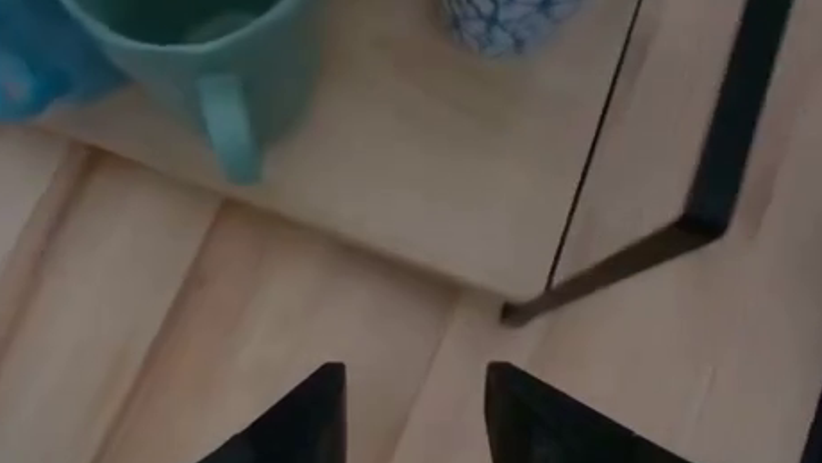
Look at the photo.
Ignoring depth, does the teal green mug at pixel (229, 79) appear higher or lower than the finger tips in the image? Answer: higher
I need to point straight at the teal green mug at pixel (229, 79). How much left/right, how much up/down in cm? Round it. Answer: left 6 centimeters, up 6 centimeters
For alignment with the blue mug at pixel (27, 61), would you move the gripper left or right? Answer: left
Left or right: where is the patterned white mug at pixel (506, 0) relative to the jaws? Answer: right
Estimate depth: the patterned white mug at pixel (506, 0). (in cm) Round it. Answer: 23 centimeters
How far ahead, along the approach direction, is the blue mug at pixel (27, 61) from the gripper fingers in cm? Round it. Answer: 15 centimeters
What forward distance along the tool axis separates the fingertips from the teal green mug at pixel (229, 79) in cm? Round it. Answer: 11 centimeters
